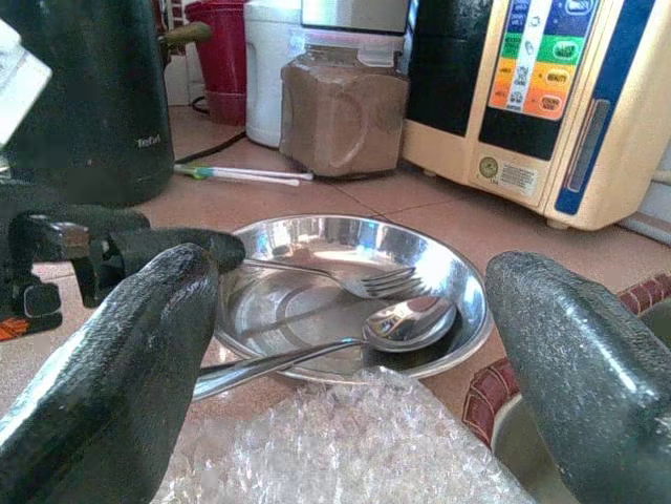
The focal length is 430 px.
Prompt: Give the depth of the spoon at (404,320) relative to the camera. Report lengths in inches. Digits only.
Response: 9.1

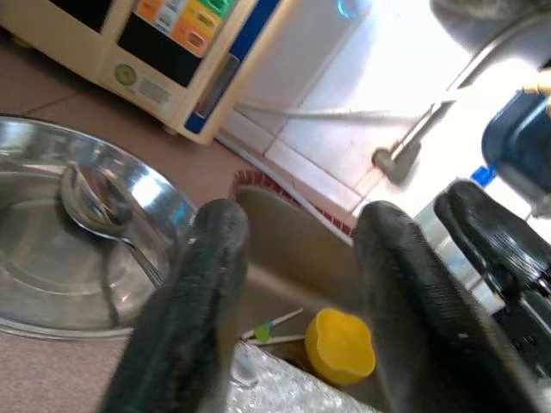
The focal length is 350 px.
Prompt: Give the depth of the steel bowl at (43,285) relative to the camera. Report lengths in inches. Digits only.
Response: 6.8

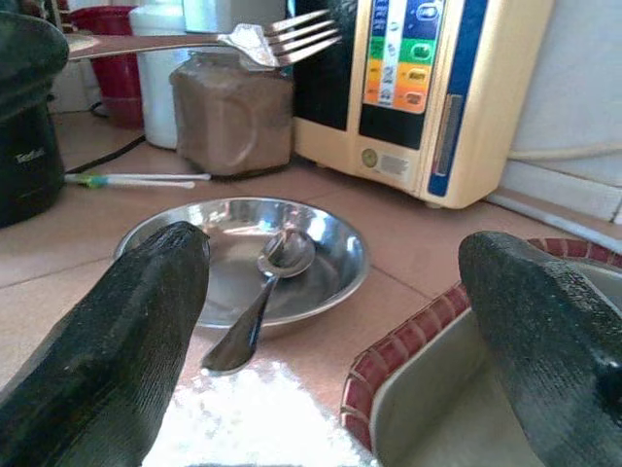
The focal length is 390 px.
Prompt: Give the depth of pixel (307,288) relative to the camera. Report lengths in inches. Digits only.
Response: 10.2

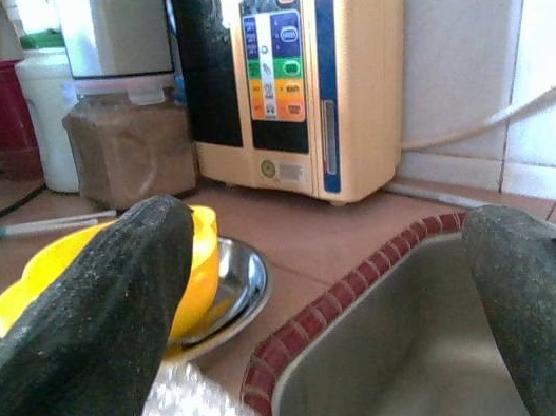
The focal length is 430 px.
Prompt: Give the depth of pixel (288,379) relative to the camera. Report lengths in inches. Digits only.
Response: 9.9

